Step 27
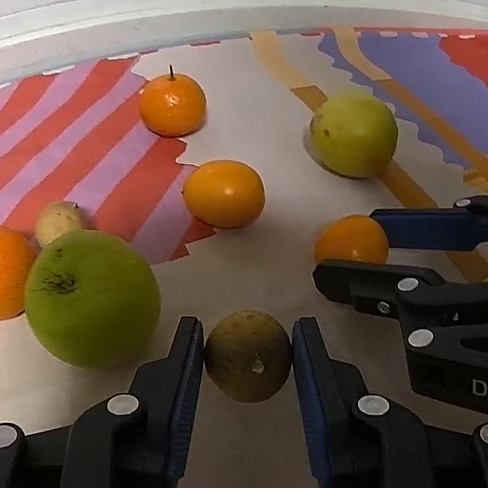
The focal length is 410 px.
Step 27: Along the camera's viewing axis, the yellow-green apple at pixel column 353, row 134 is 20.6 centimetres out.
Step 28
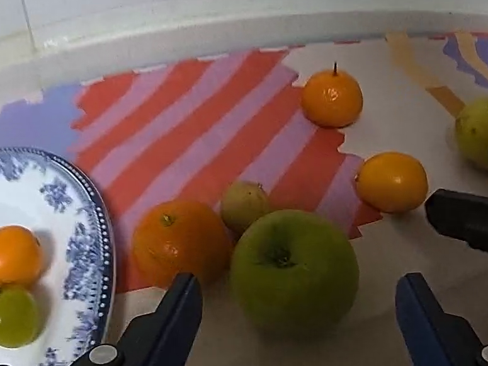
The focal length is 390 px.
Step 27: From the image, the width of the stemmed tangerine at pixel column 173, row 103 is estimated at 4.0 centimetres.
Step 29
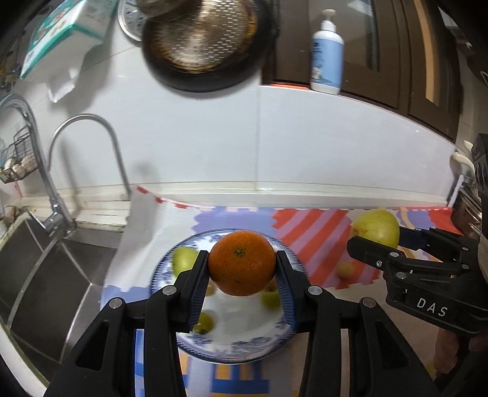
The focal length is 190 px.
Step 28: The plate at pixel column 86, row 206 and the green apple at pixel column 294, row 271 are 12.1 centimetres apart.
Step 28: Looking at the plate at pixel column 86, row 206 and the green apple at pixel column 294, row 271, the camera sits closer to the green apple.
